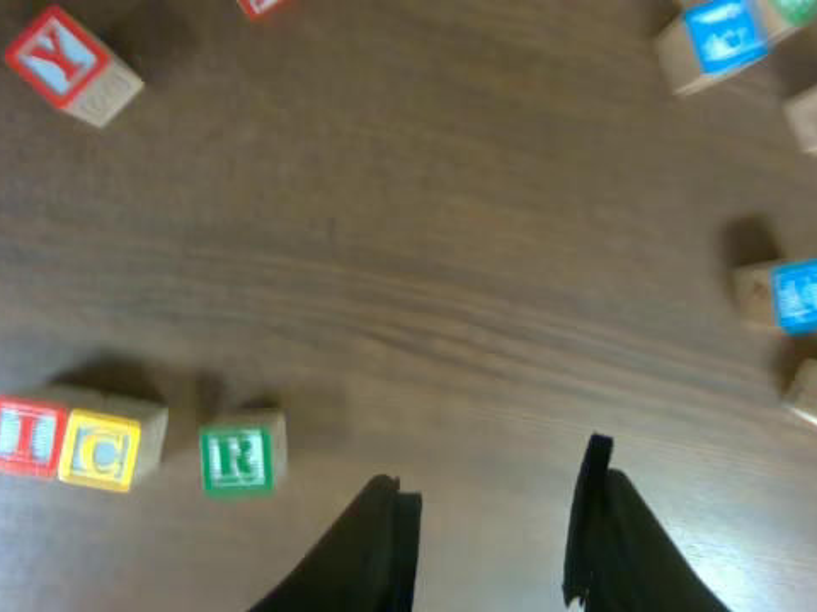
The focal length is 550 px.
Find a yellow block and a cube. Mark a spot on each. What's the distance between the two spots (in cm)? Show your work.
Yellow block: pixel (99, 453), depth ≈ 23.2 cm
Cube: pixel (242, 442), depth ≈ 23.8 cm
Offset in the image plane ≈ 5.9 cm
Depth offset = 23.8 − 23.2 = 0.6 cm
Distance = √(offset in the image plane² + depth offset²) = √(5.9² + 0.6²) = 5.9 cm
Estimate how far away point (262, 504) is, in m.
0.270
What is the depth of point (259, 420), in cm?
25.3
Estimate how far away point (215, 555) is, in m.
0.269
